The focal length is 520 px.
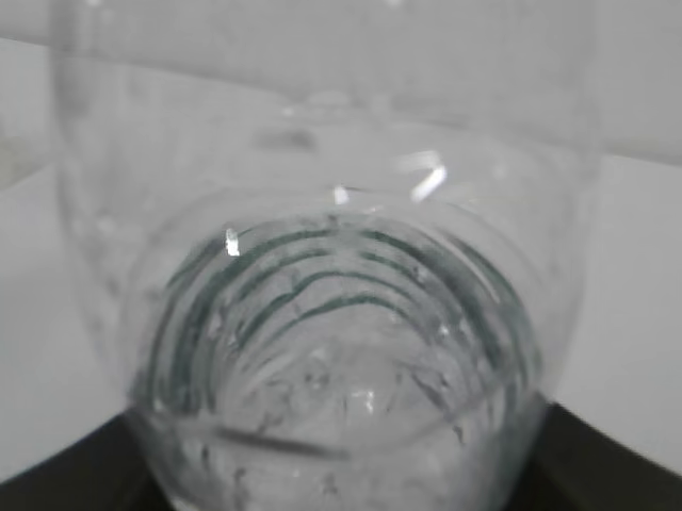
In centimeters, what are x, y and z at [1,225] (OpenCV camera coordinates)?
(-23.7, -0.8, 36.6)

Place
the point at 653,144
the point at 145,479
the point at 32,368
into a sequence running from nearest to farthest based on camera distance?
1. the point at 145,479
2. the point at 32,368
3. the point at 653,144

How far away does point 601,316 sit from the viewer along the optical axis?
291 mm

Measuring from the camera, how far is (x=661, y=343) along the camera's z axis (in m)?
0.28

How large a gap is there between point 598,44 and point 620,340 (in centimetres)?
22.4

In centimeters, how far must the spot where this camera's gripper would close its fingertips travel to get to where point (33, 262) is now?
28.8

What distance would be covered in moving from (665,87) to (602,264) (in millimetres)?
157

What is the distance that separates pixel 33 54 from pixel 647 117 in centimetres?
66.7

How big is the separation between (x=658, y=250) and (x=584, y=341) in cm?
10.6

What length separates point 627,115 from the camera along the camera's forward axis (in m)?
0.41

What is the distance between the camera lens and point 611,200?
15.10 inches

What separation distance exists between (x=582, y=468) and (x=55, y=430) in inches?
9.42

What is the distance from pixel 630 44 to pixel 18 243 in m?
0.44

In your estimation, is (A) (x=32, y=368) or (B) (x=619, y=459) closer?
(B) (x=619, y=459)

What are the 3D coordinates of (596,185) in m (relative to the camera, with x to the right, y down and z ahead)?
(0.191, -0.038, 0.397)

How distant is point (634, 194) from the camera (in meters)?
0.39

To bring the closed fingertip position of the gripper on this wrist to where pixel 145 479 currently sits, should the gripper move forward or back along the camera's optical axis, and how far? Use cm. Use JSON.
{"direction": "back", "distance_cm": 5.7}

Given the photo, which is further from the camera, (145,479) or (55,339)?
(55,339)

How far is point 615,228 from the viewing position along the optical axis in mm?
356

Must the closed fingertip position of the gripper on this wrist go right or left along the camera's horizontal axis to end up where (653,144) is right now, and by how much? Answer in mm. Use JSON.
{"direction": "right", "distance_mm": 244}

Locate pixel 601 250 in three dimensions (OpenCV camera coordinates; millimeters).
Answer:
(166, 9, 338)

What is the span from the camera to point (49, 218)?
37.2cm

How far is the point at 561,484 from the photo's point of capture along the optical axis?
6.3 centimetres

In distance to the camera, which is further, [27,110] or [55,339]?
[27,110]

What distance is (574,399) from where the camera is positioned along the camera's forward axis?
24.8 centimetres

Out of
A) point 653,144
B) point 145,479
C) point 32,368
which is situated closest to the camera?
point 145,479

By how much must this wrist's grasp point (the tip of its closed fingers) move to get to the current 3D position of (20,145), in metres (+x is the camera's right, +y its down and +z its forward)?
(-0.278, -0.104, 0.336)
